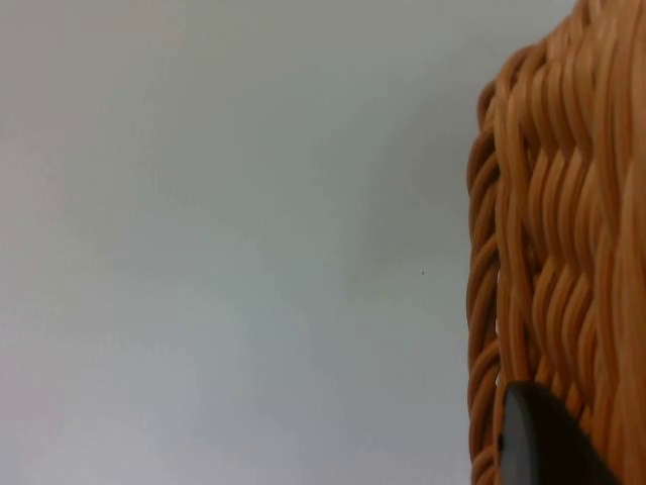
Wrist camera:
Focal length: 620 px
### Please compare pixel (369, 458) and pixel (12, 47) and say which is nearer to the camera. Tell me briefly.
Closer: pixel (12, 47)

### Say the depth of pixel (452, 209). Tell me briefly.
Roughly 15.9 in from the viewpoint.

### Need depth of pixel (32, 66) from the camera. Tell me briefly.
Approximately 11.1 in.

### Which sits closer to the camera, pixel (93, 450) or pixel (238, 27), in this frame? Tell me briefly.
Pretty sure it's pixel (93, 450).

